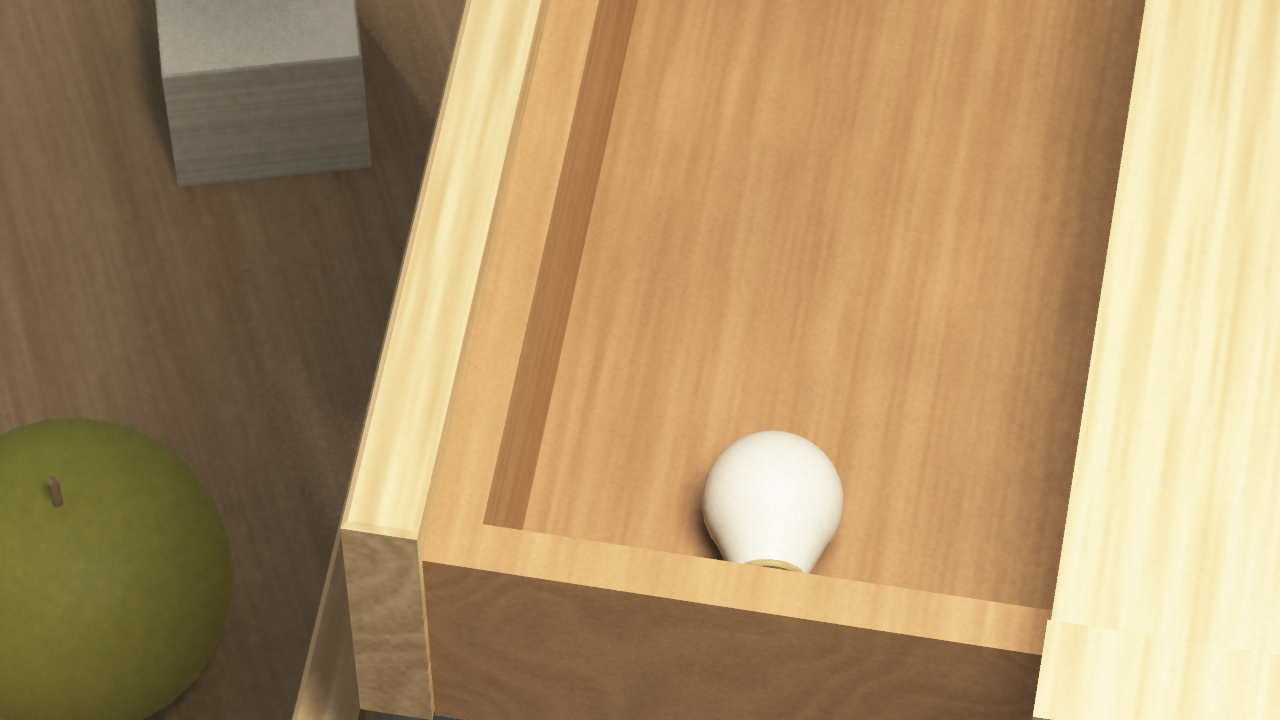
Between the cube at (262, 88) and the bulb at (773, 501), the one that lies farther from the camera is the cube.
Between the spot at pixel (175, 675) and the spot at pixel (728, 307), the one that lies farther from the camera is the spot at pixel (175, 675).
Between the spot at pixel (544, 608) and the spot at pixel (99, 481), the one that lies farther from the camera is the spot at pixel (99, 481).
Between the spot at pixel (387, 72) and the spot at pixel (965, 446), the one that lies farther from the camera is the spot at pixel (387, 72).
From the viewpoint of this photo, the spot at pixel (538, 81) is 831 millimetres away.
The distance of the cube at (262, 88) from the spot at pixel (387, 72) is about 59 millimetres.
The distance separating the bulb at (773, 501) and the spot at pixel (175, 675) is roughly 382 millimetres.
